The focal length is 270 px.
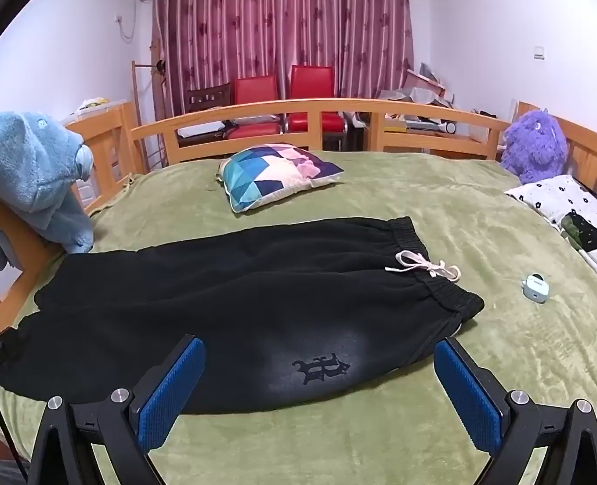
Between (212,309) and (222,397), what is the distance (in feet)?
0.458

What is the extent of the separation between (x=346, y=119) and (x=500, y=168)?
46.19 inches

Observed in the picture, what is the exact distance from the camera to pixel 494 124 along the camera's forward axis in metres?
1.011

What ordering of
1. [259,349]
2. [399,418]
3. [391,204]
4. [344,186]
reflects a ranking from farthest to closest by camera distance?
[344,186] > [391,204] > [259,349] > [399,418]

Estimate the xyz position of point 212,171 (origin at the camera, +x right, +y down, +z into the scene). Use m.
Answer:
(-0.343, -0.284, 1.021)

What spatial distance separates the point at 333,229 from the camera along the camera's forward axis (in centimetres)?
57.3

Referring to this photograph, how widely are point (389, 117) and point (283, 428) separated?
6.187ft

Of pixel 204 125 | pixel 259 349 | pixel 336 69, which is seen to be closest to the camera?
pixel 259 349

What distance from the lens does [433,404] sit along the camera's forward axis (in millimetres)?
264

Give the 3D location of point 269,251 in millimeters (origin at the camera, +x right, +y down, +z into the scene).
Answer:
(-58, 18, 541)

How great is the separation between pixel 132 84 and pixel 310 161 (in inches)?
76.39

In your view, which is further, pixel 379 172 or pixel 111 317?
pixel 379 172

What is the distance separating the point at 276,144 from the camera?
36.87 inches

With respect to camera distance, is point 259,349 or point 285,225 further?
point 285,225

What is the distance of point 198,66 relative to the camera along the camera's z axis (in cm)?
193.4

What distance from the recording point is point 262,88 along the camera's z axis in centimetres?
198.5

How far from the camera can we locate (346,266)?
0.452m

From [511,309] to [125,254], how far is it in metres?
0.851

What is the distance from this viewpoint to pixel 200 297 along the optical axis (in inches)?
16.03

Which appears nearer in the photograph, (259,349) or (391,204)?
(259,349)

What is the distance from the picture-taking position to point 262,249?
21.78 inches

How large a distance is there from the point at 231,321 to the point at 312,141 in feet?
3.024

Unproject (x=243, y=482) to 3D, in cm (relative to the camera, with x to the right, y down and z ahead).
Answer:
(-6.7, 25.5, 20.2)
